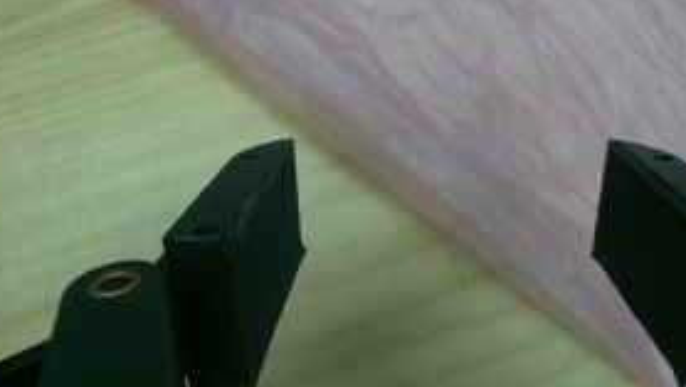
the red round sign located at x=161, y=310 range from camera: Not found
bag pixel: x=576, y=13
